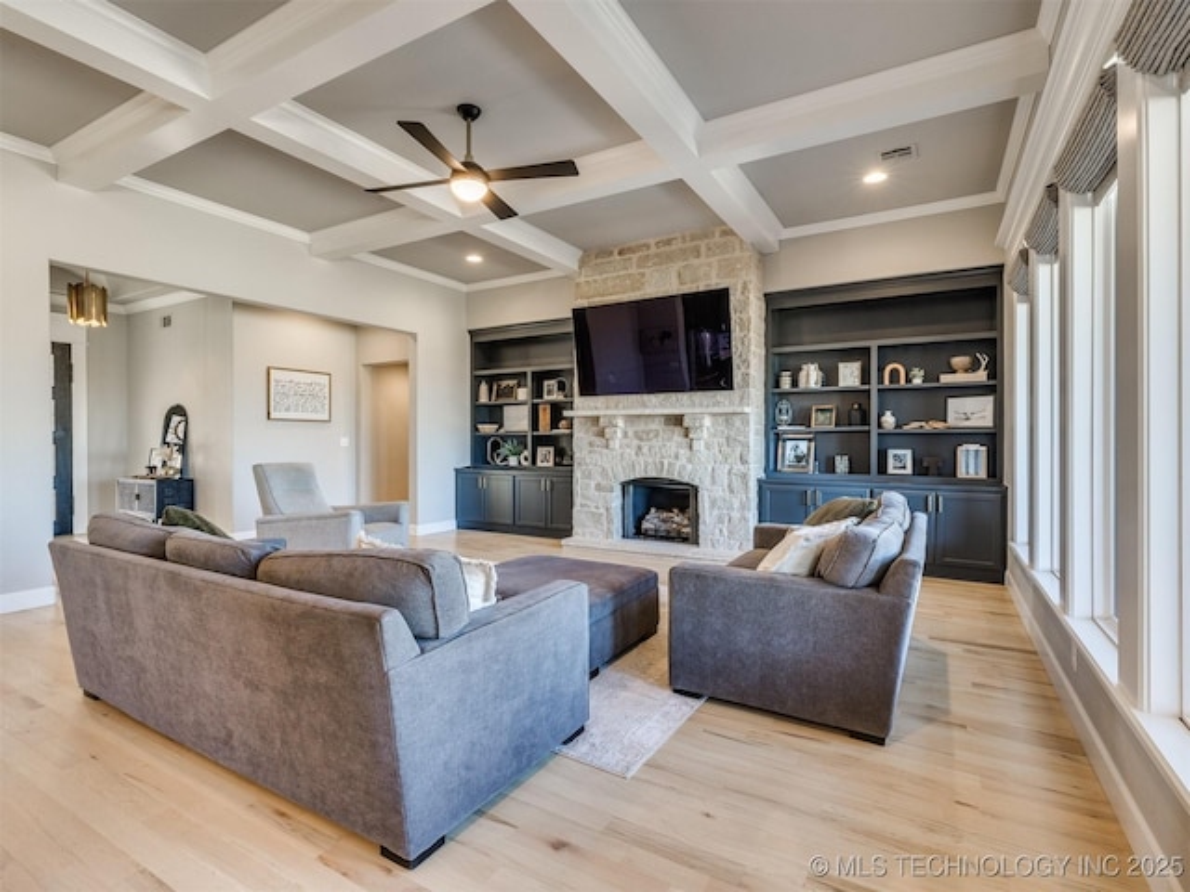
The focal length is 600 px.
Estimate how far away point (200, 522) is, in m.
2.53
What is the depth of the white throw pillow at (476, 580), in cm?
201.2
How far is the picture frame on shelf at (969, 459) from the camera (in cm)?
486.7
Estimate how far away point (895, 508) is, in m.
2.94
